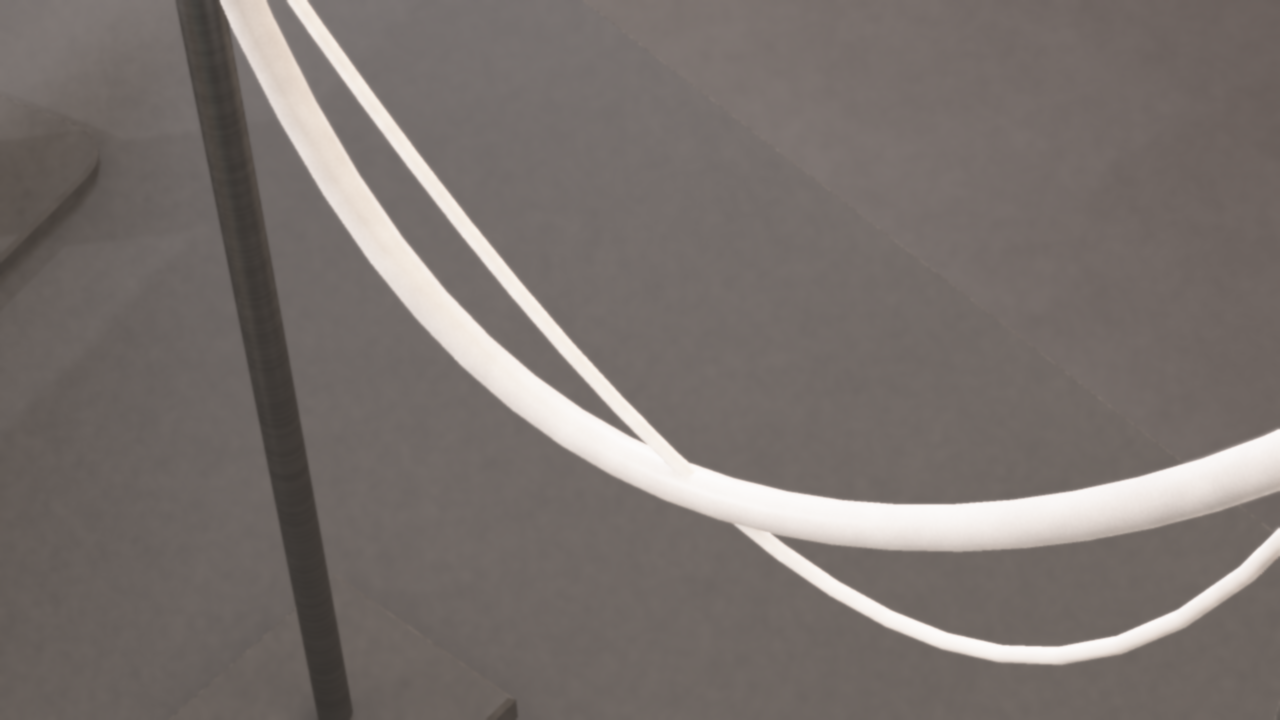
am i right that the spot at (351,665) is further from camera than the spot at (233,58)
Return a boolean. True
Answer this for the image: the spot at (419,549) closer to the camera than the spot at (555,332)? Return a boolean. False
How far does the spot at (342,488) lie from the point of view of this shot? That's 104.1 centimetres.
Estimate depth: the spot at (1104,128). The camera is 214.0 centimetres from the spot at (1104,128).
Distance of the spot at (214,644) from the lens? The camera is 98.9 centimetres from the spot at (214,644).
